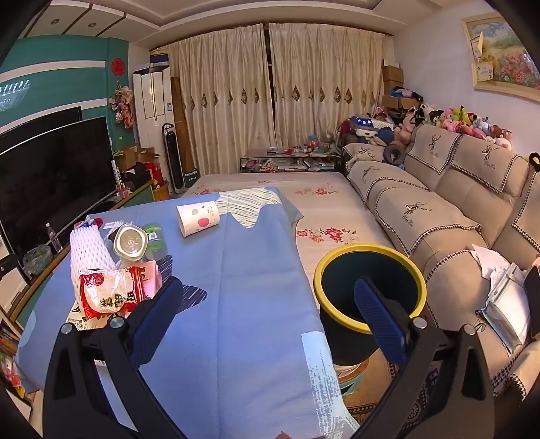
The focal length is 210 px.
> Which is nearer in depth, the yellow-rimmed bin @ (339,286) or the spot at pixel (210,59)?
The yellow-rimmed bin @ (339,286).
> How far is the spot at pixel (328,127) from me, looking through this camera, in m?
Around 2.548 metres.
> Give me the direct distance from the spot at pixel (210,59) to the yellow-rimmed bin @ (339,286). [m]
Around 3.047 metres.
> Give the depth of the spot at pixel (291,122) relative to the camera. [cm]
Around 264.7 centimetres.
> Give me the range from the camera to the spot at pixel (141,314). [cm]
Around 6.7 centimetres.
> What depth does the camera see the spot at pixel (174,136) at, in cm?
Around 220.6 centimetres.
